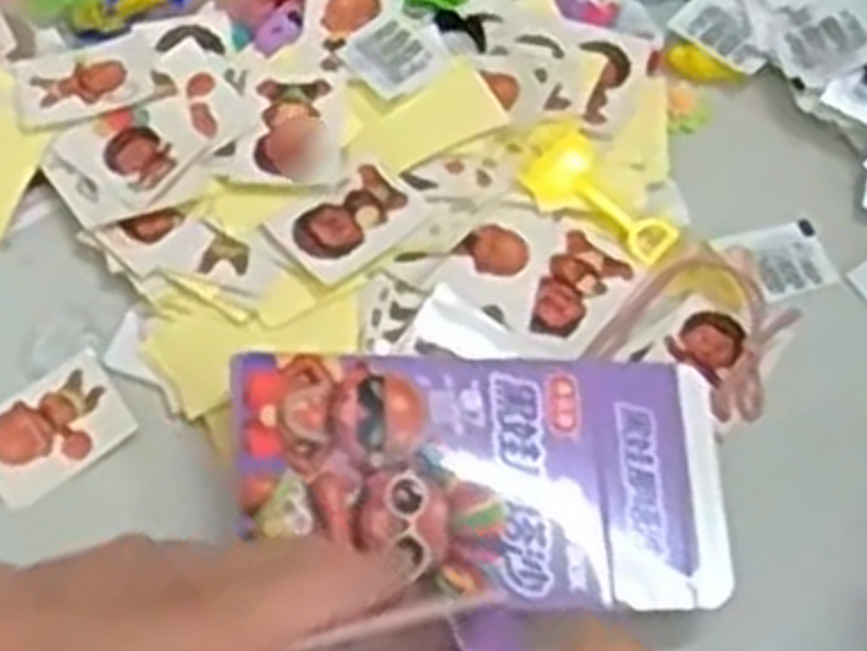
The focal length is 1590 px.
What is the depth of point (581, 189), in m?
0.457
